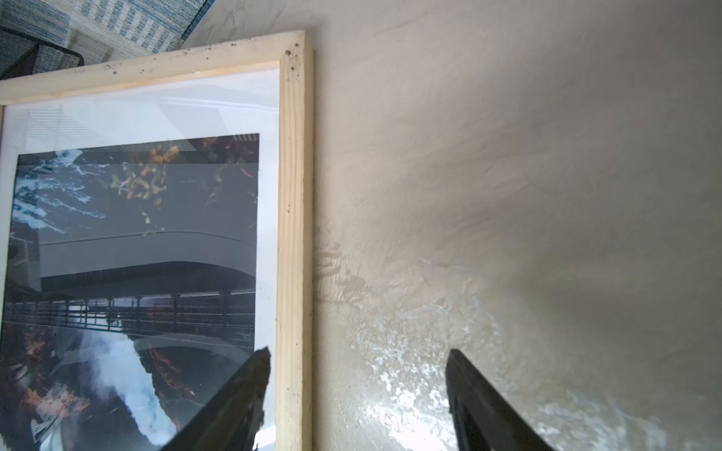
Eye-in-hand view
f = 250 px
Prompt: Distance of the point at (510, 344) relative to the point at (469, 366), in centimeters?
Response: About 5.1cm apart.

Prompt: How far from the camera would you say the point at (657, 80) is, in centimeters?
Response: It's 9.5cm away.

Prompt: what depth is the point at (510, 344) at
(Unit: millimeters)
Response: 118mm or so.

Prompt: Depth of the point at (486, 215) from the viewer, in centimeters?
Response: Somewhere near 12.7cm.

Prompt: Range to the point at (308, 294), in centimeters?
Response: It's roughly 19.2cm from the lens.

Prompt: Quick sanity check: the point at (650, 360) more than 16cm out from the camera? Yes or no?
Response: No

